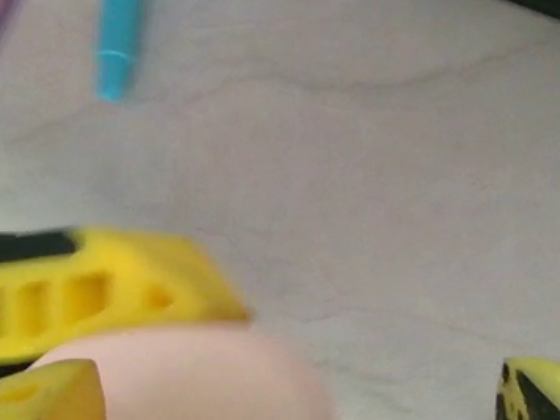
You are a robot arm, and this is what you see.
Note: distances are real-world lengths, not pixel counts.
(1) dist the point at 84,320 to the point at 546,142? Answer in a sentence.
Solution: It's about 290 mm.
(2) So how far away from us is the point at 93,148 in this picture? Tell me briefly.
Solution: 521 mm, roughly.
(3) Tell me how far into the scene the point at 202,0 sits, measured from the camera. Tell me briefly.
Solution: About 492 mm.
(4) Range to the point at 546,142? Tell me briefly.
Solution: 339 mm, roughly.
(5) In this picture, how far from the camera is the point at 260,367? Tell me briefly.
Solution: 108 mm, roughly.
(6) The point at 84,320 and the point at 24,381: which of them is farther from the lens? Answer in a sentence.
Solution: I think the point at 84,320.
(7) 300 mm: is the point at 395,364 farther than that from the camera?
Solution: yes
